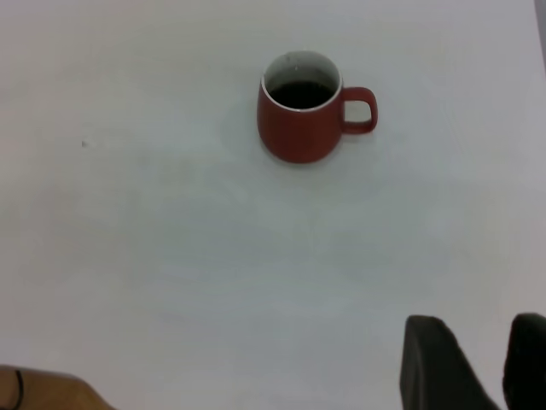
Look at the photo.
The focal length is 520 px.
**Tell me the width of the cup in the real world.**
4.0 in

